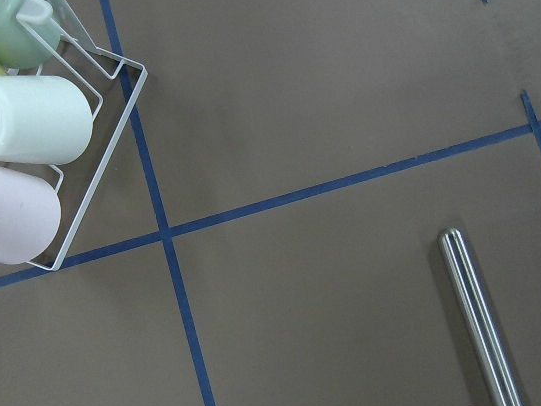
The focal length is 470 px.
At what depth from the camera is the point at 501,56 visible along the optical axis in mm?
504

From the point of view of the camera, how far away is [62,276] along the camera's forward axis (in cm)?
45.4

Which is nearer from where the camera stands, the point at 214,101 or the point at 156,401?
the point at 156,401

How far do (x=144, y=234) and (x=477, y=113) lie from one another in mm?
367

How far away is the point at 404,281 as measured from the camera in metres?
0.462

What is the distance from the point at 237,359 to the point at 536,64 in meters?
0.439

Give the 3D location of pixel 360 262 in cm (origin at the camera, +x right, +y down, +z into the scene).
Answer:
(8.9, 5.9, 46.4)

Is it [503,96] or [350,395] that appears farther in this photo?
[503,96]

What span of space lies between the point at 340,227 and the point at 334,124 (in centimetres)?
10.8

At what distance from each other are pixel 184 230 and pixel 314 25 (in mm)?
260

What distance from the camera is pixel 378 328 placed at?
454 millimetres

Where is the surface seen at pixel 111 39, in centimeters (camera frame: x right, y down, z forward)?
(-17.1, -17.6, 49.7)

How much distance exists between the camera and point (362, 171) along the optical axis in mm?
480

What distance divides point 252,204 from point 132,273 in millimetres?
137

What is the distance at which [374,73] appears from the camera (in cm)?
49.8

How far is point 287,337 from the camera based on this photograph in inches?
17.74

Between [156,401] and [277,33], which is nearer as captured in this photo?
[156,401]

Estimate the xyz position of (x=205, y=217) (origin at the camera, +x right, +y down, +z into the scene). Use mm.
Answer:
(-66, 15, 468)

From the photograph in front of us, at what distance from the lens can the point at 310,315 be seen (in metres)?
0.454

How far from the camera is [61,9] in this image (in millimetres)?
407

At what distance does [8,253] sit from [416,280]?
36.4 cm
